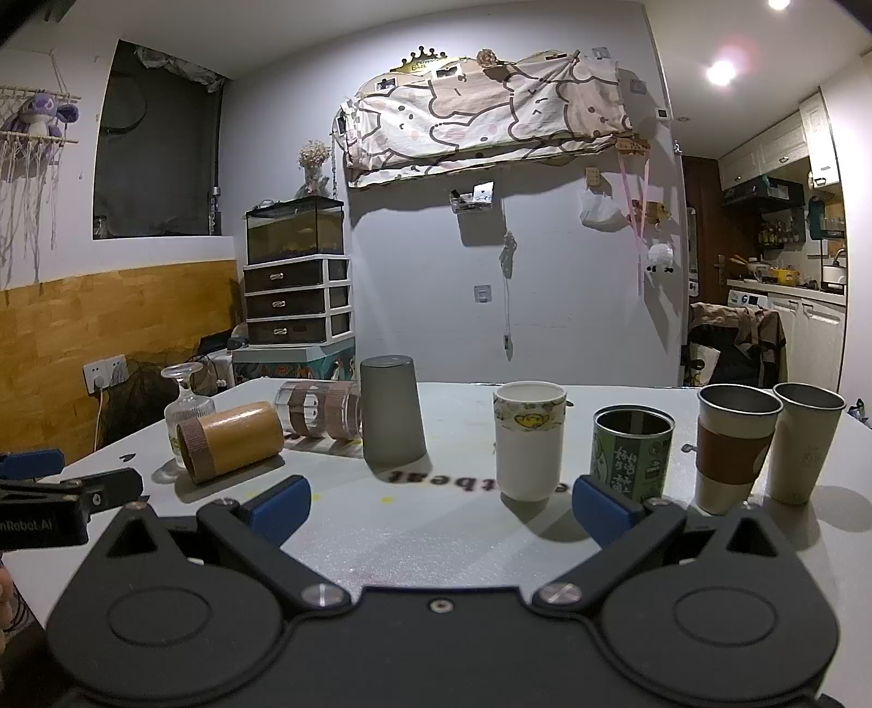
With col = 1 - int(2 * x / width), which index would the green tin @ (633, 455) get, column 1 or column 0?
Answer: column 0
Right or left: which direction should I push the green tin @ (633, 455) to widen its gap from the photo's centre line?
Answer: right
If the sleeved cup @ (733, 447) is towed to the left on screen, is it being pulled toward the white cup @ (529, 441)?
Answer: yes
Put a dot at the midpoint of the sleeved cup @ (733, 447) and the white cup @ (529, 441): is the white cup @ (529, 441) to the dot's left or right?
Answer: left
